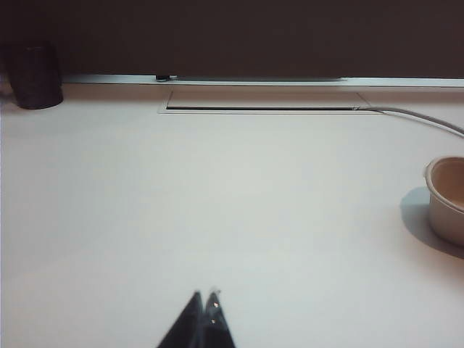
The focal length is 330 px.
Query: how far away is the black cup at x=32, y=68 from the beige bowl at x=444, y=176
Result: 605 millimeters
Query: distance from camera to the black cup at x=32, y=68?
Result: 533 millimeters
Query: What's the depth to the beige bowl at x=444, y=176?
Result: 352 millimeters
